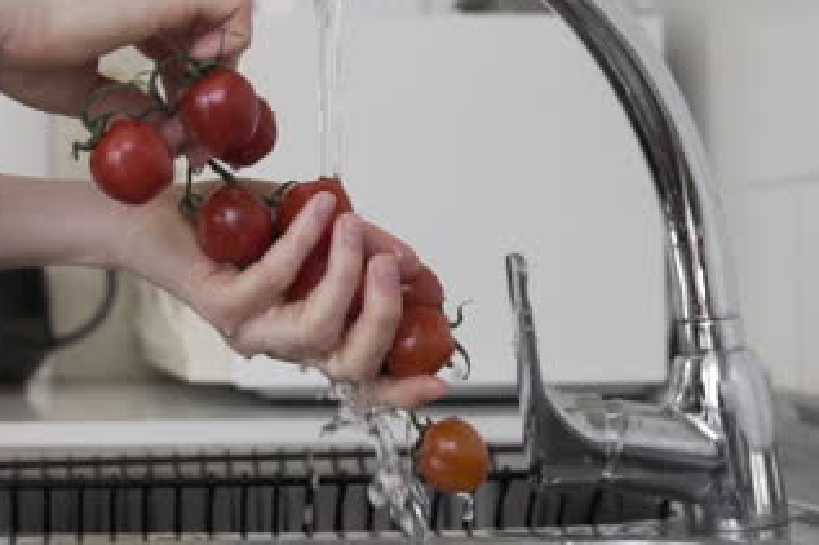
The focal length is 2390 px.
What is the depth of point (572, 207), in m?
1.57
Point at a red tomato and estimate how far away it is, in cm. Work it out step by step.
Pixel: (324, 244)
Opposite edges: (313, 182), (316, 285)
Size in the image = √((316 - 313)² + (285 - 182)²) = 103 px
Real size ≈ 3.9 cm
Distance = focal length · real size / size in the image = 2390 · 3.9 / 103 = 90.5 cm
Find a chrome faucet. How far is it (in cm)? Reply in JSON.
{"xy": [701, 300], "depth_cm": 105.3}
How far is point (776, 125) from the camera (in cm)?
149.1
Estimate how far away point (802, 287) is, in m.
1.42
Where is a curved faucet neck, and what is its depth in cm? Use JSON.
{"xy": [598, 37], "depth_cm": 102.9}
